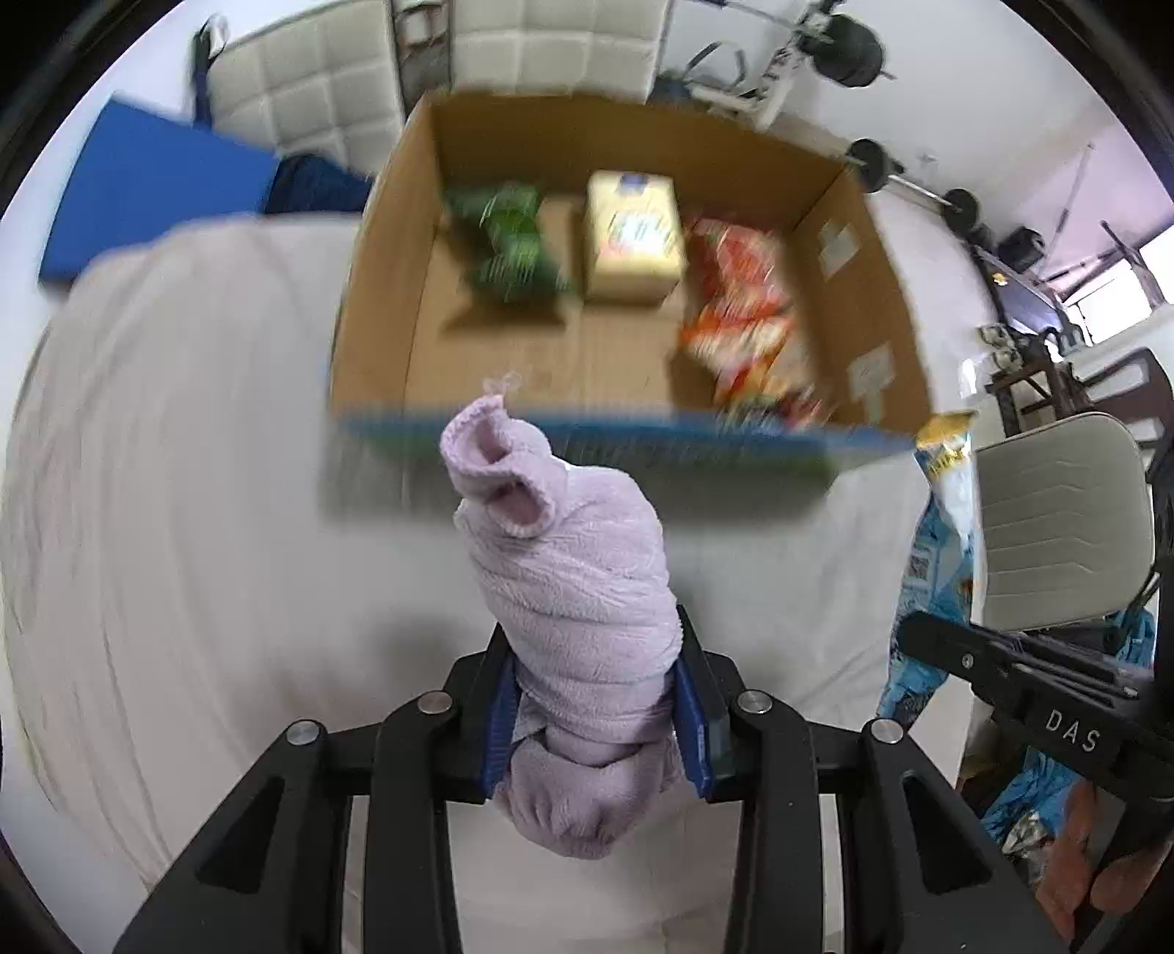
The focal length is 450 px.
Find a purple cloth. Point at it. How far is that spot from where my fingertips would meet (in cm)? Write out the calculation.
Where the fingertips would meet: pixel (589, 612), depth: about 13.1 cm
Purple cloth: pixel (564, 544), depth: about 8.6 cm
Forward = object depth - fingertip depth = 8.6 - 13.1 = -4.5 cm
Right of the fingertips: about -0.5 cm
Down from the fingertips: about -2.5 cm
Straight-line distance = sqrt(forward^2 + right^2 + down^2) = sqrt((-4.5)^2 + (-0.5)^2 + (-2.5)^2) = 5.2 cm
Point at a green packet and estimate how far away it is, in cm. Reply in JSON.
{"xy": [519, 269], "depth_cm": 25.6}
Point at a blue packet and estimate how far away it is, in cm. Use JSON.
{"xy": [939, 571], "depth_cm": 10.7}
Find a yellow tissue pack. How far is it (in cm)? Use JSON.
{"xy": [633, 223], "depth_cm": 26.9}
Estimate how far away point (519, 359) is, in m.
0.28
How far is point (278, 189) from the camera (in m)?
0.52
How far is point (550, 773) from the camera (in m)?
0.09
